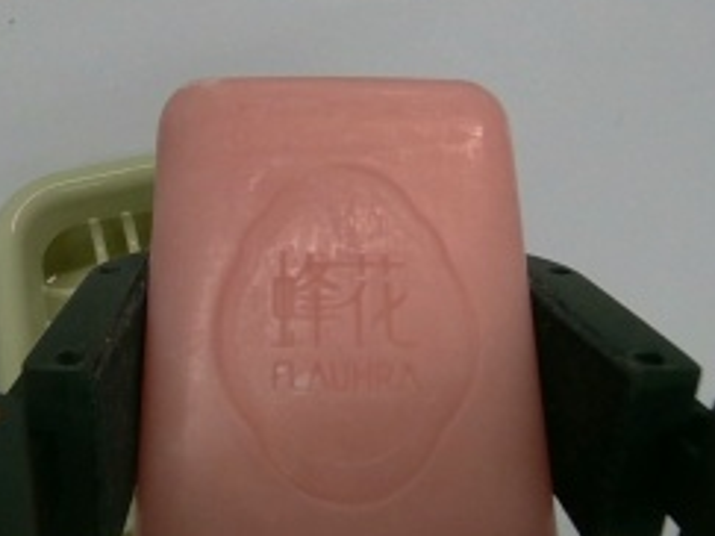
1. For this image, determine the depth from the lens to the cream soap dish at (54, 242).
0.156 m
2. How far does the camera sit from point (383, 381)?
0.070 m
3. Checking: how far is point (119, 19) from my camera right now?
0.216 m
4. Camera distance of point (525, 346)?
0.078 m
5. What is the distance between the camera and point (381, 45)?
0.228 m
